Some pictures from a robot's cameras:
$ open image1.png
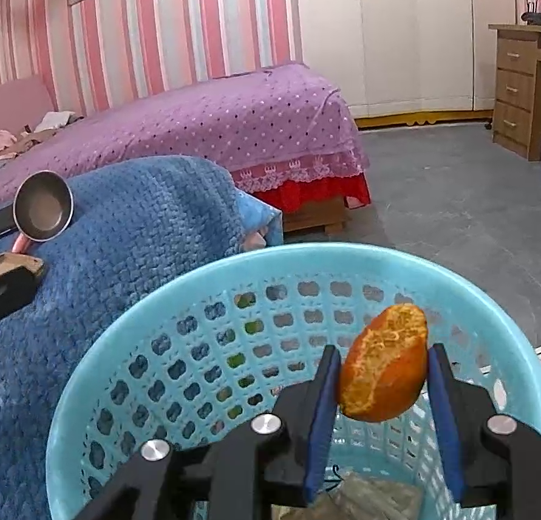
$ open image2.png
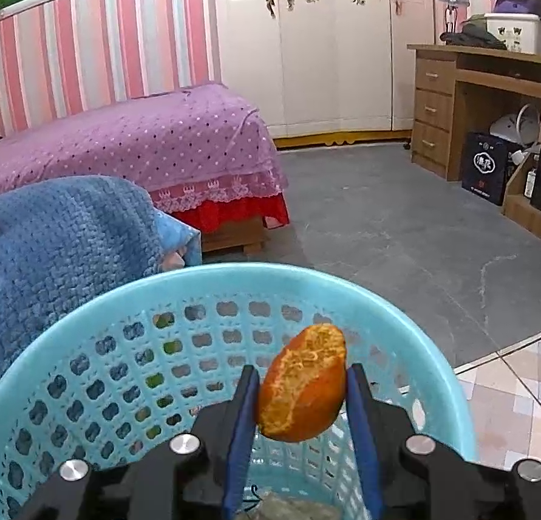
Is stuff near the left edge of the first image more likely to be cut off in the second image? Yes
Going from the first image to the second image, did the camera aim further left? No
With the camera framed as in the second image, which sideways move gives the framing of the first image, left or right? Left
